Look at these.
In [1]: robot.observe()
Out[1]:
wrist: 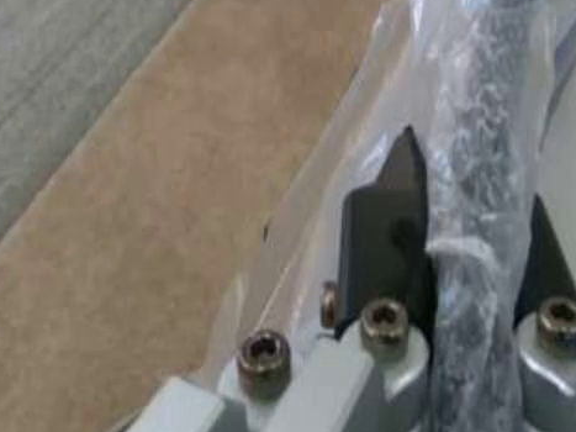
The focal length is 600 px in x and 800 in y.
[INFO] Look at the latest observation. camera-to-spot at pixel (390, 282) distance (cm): 10.2
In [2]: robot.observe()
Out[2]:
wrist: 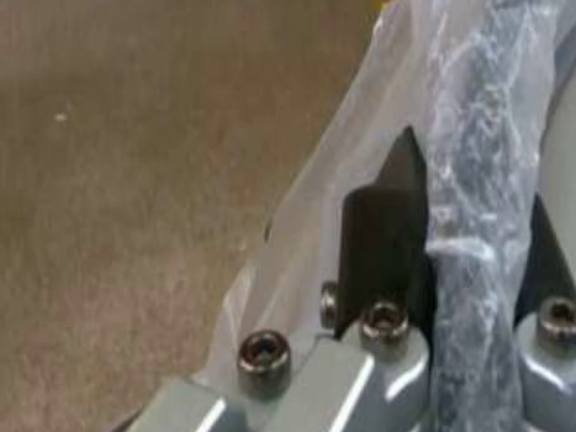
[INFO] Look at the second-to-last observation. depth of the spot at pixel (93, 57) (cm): 77.8
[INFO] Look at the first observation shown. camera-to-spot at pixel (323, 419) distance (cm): 7.8
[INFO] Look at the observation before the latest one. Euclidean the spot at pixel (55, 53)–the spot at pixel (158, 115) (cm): 17.0
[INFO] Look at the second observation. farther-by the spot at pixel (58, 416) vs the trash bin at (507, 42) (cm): 42.3
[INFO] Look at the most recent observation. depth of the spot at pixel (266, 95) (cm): 78.2
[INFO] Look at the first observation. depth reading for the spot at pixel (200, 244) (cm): 59.5
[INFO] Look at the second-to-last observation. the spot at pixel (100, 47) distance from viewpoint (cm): 78.9
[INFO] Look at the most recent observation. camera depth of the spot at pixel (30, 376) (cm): 55.2
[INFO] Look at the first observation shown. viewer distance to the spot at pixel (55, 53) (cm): 78.2
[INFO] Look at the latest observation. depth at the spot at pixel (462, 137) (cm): 10.4
